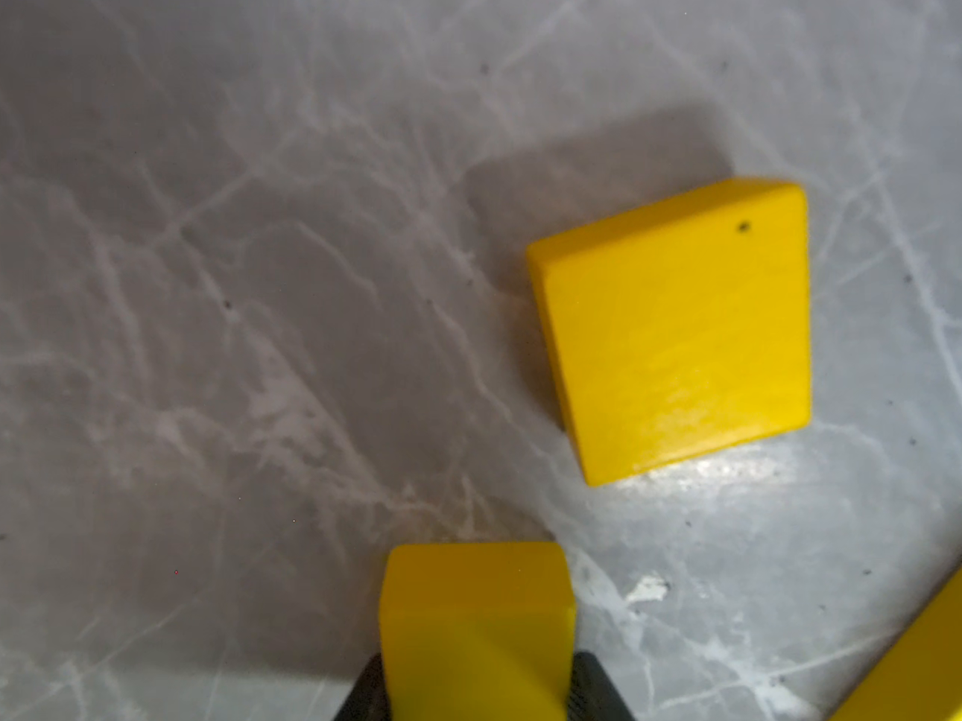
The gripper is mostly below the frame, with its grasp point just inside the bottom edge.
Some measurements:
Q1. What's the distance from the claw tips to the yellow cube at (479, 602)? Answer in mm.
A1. 25 mm

